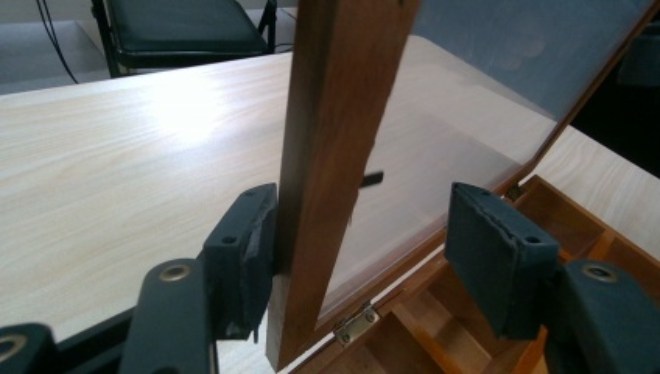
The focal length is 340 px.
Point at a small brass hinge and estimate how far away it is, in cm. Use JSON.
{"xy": [355, 323], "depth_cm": 15.9}
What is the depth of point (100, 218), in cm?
22.5
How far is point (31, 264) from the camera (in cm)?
19.6
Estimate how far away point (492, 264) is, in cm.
7.5
